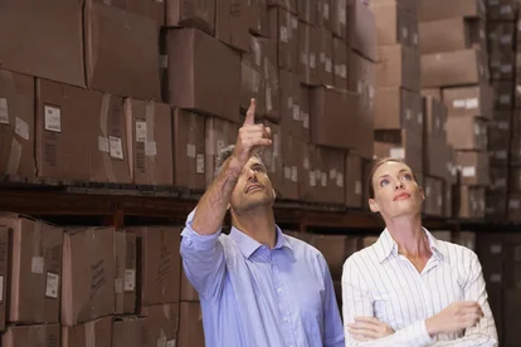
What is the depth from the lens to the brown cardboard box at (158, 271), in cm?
462.5
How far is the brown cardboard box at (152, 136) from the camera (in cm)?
448.4
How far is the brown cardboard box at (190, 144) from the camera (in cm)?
485.2
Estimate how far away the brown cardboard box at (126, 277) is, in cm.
430.9
